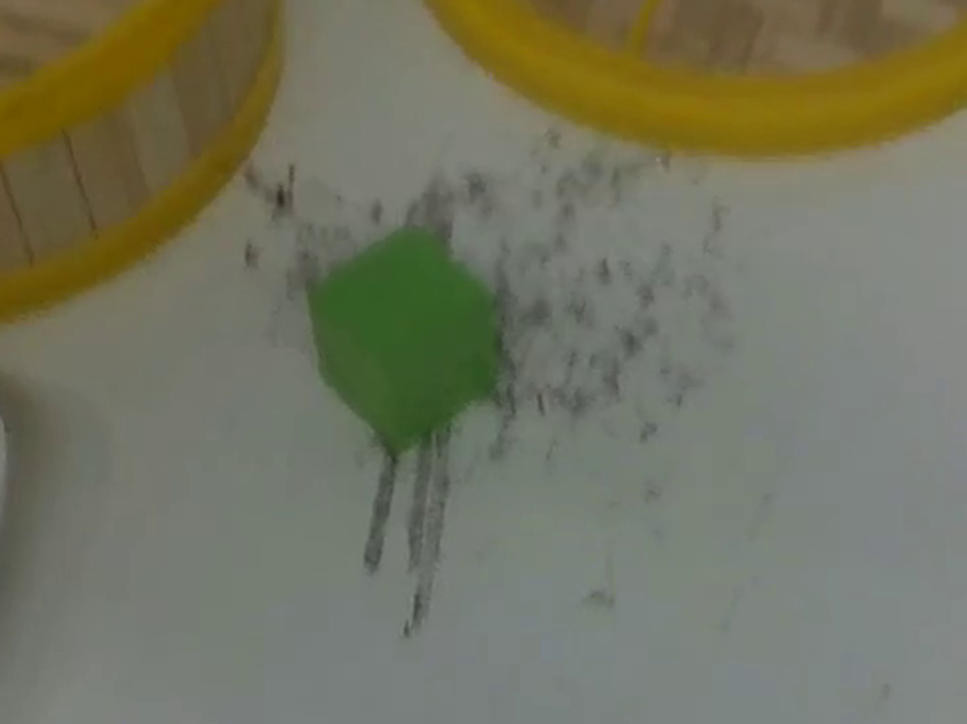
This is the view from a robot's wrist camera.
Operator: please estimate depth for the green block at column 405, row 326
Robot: about 17.5 inches
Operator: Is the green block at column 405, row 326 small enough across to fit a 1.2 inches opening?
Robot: no
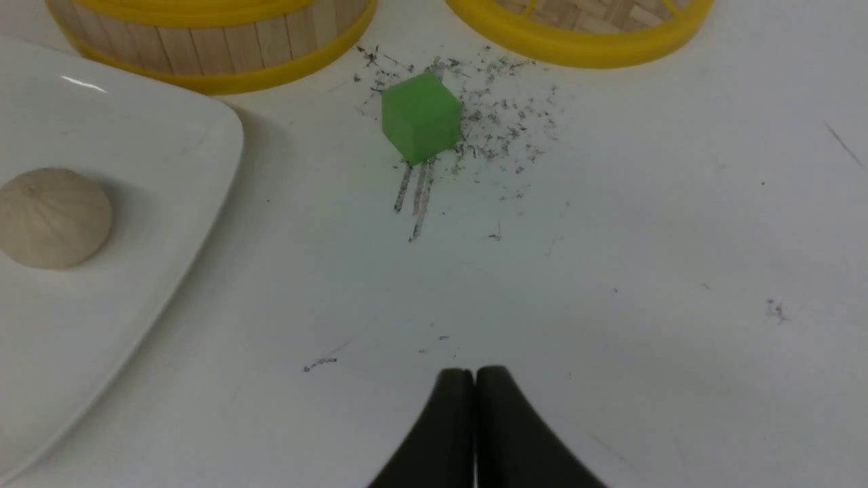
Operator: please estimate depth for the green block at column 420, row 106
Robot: about 13.7 inches
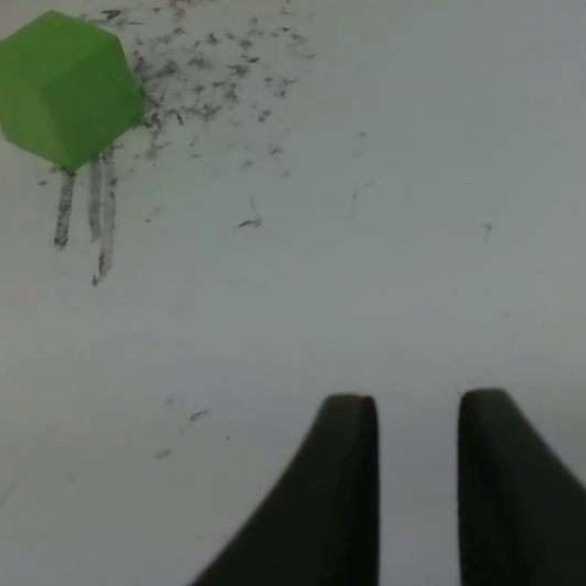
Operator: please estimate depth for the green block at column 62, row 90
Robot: about 12.2 inches
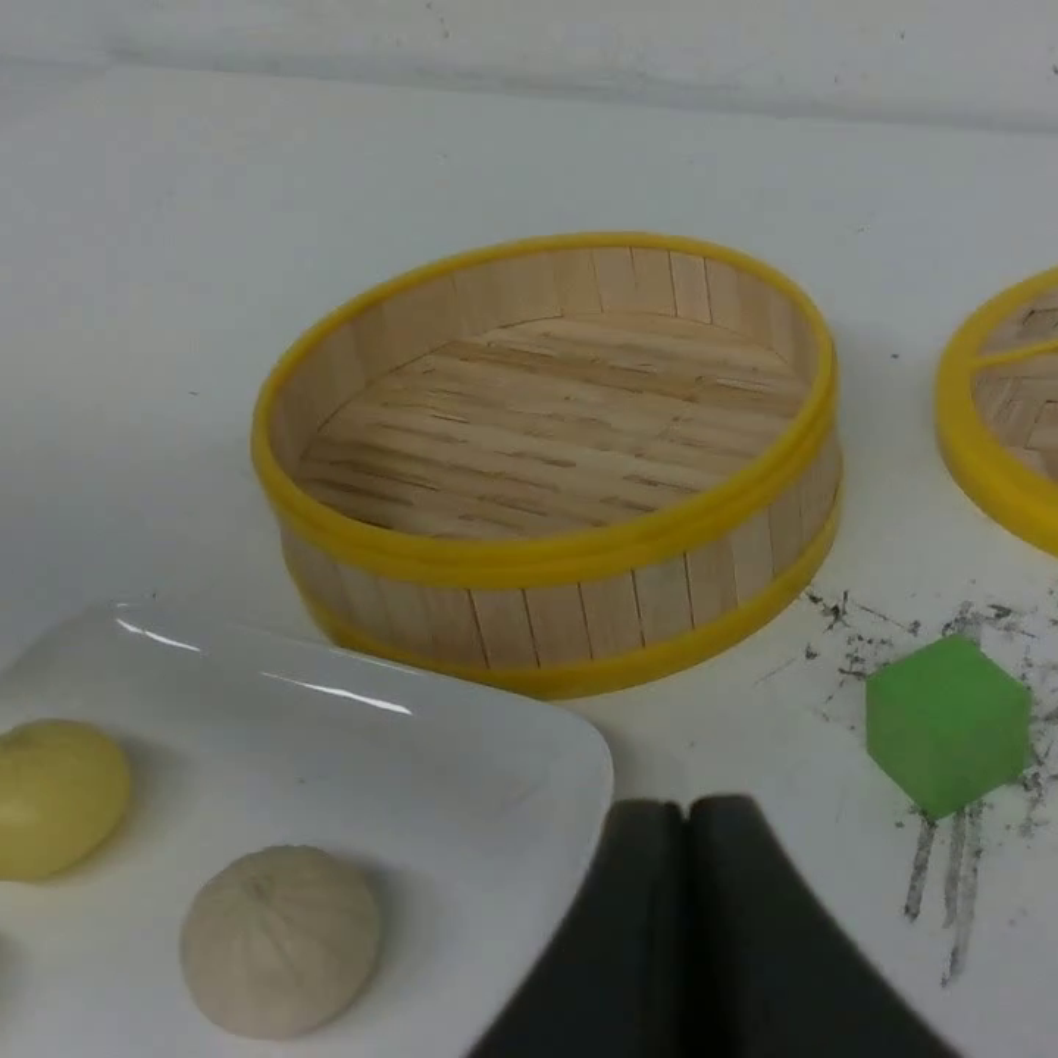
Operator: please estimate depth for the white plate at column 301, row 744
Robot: about 17.4 inches
